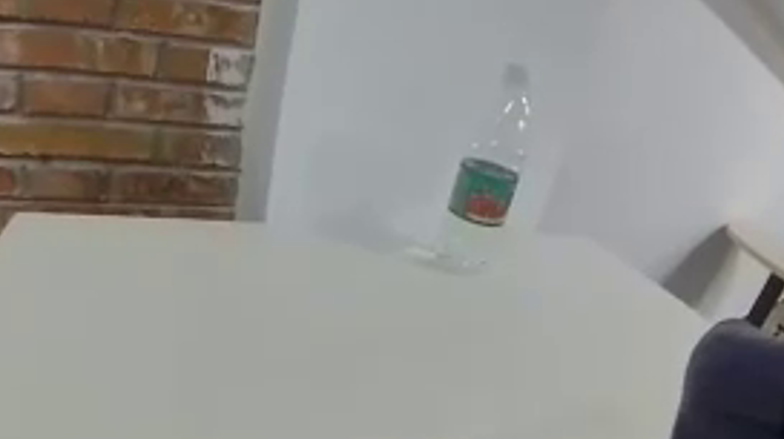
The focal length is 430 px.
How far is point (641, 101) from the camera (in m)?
0.935
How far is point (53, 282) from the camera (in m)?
0.280
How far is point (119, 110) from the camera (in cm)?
50.1
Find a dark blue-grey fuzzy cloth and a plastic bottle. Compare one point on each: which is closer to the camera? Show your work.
Dark blue-grey fuzzy cloth: at (730, 423), depth ≈ 12.2 cm
Plastic bottle: at (486, 179), depth ≈ 41.8 cm
Compare the depths: 12.2 < 41.8
Closer to the camera: dark blue-grey fuzzy cloth
